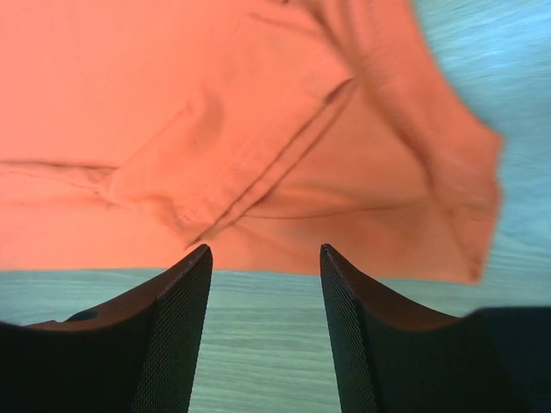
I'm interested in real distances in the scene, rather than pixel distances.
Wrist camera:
The distance separating point (x=20, y=153) and point (x=318, y=358) is roughly 29.5cm.
The photo places point (x=20, y=153) at a depth of 28.5cm.
From point (x=208, y=119) to point (x=453, y=111) it is 13.3cm.
Looking through the camera, point (x=208, y=119) is about 20.5cm away.
